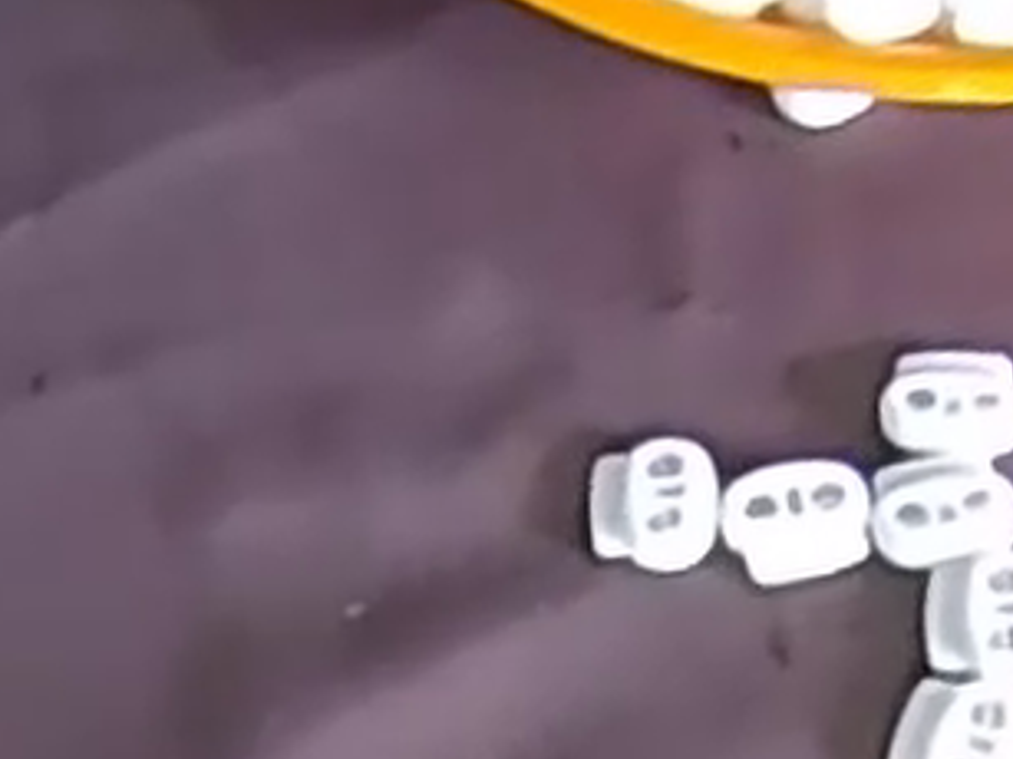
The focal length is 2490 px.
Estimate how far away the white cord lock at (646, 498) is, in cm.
36.9
